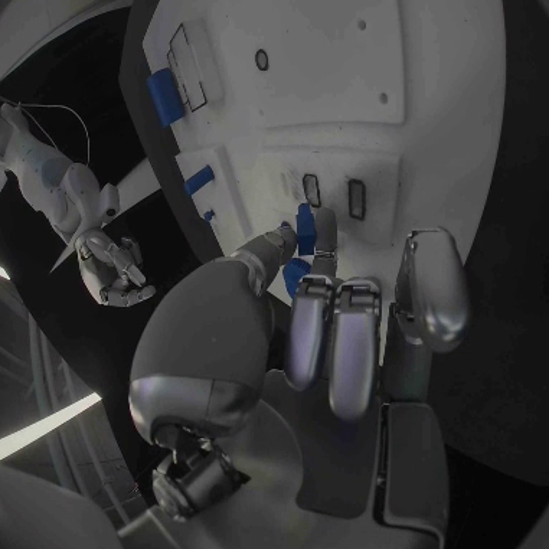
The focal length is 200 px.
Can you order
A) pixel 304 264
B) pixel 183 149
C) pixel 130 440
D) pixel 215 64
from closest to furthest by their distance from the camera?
1. pixel 215 64
2. pixel 304 264
3. pixel 183 149
4. pixel 130 440

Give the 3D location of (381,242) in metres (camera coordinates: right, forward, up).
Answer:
(0.070, 0.115, 0.016)

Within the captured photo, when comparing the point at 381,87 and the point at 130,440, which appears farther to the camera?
the point at 130,440

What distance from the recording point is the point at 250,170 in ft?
0.599

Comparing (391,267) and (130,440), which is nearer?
(391,267)

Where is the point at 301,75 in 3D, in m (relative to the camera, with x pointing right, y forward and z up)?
(0.015, 0.086, 0.090)

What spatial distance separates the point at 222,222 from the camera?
273 millimetres

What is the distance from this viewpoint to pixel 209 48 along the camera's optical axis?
0.117 meters

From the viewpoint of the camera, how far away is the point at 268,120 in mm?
122

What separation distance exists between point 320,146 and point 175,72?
7.95 inches

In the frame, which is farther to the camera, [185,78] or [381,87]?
[185,78]

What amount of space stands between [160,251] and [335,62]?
1293 millimetres

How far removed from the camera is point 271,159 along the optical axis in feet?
0.467

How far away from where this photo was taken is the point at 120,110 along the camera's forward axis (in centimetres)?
79.1

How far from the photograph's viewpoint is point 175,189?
0.431 meters

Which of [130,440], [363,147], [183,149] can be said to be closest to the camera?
[363,147]

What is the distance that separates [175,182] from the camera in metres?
0.398

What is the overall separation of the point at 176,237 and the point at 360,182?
1.266m

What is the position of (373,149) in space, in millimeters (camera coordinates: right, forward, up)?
(56, 92, 56)

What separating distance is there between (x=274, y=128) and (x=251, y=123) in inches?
1.05

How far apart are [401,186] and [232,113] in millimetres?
149

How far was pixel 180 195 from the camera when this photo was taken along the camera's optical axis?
1.365 ft
